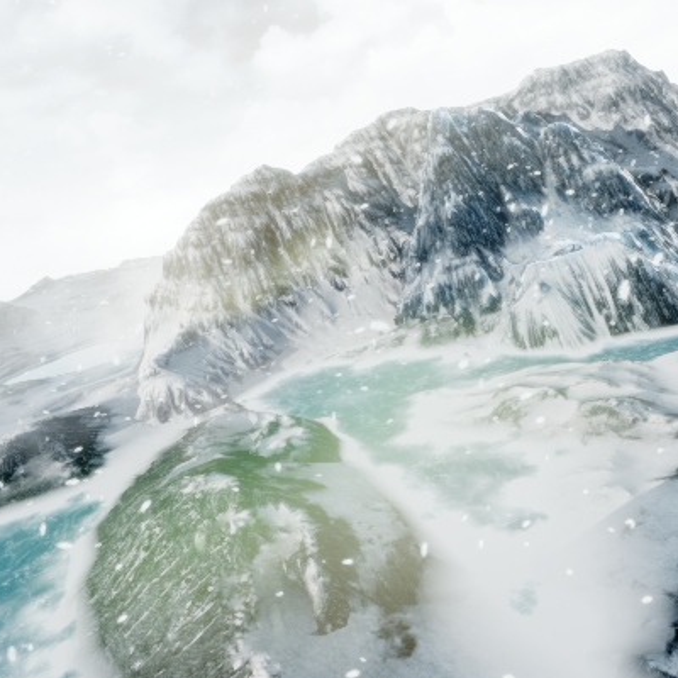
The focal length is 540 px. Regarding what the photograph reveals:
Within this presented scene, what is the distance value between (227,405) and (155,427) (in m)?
1.77

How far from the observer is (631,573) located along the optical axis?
5184 millimetres

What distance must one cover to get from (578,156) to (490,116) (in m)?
3.09

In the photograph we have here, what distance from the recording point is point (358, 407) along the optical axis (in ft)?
35.7

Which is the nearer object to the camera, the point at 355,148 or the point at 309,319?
the point at 309,319

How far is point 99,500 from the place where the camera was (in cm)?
921

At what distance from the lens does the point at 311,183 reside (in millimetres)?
17982

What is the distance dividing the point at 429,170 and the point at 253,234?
219 inches

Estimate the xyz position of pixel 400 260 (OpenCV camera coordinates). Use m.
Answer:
(1.74, -2.36, 16.31)

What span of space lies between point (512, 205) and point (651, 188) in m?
3.61

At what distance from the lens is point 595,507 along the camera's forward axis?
6.13 metres

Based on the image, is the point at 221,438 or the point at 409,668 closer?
the point at 409,668

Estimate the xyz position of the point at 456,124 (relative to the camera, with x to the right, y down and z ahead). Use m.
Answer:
(3.56, -6.70, 17.27)

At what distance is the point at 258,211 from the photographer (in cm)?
1672

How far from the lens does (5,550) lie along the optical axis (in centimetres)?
860

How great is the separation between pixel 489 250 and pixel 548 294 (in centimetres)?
352

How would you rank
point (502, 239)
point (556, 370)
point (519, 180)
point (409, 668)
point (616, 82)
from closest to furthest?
1. point (409, 668)
2. point (556, 370)
3. point (502, 239)
4. point (519, 180)
5. point (616, 82)

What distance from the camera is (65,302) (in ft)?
136

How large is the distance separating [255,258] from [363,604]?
12067 mm

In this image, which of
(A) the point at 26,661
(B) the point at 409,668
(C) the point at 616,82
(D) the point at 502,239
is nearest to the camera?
(B) the point at 409,668

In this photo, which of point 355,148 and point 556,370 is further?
point 355,148

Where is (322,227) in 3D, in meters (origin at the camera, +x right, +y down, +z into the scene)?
(-0.58, -3.51, 16.97)

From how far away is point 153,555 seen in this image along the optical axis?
617cm
